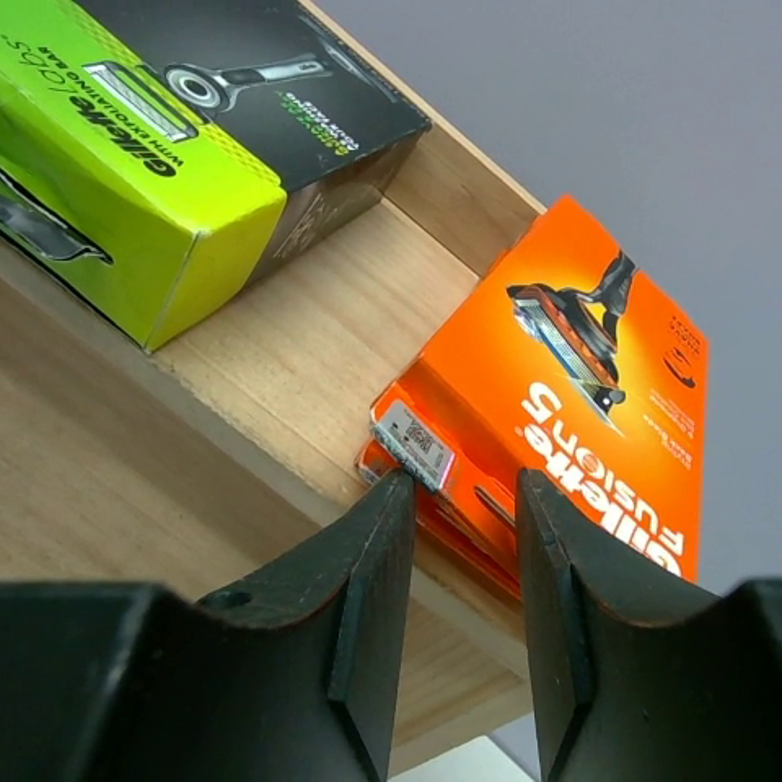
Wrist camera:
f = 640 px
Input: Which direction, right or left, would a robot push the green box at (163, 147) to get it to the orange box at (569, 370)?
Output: Right.
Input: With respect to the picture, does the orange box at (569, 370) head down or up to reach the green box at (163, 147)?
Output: Up.
